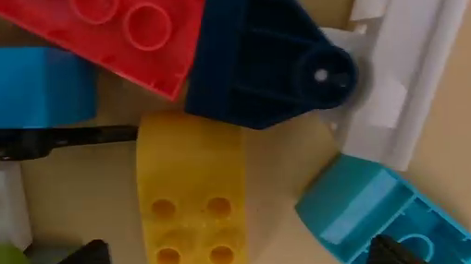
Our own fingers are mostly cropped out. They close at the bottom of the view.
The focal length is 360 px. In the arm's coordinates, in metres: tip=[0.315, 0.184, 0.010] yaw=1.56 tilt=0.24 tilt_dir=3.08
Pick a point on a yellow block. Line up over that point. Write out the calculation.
Yellow block: at (194, 206)
Where the gripper would land: (239, 228)
Error right in the image ~ -0.013 m
Error up in the image ~ 0.008 m
Image right, in the arm's axes = (cos(yaw), sin(yaw)) = (cos(1.56), sin(1.56)) = (0.011, 1.000)
Image up, in the arm's axes = (-sin(yaw), cos(yaw)) = (-1.000, 0.011)
Move = error right * image right + error up * image up = -0.013 * (0.011, 1.000) + 0.008 * (-1.000, 0.011) = (-0.008, -0.013) m
Goal = tip + move = (0.315, 0.184) + (-0.008, -0.013) = (0.307, 0.171) m
Distance to move = sqrt((-0.008)**2 + (-0.013)**2) = 0.015 m
Lined up already (within 0.02 m)? 0.015 < 0.02, so yes
